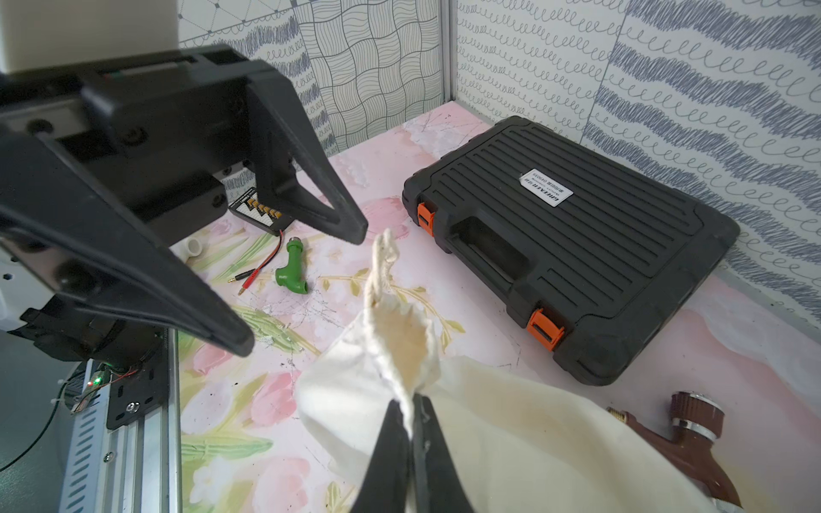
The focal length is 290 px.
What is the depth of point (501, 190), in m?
0.43
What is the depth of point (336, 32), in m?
0.59
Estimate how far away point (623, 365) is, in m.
0.29
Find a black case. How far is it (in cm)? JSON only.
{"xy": [605, 259], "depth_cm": 34.2}
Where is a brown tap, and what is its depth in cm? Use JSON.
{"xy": [697, 415], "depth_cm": 28.2}
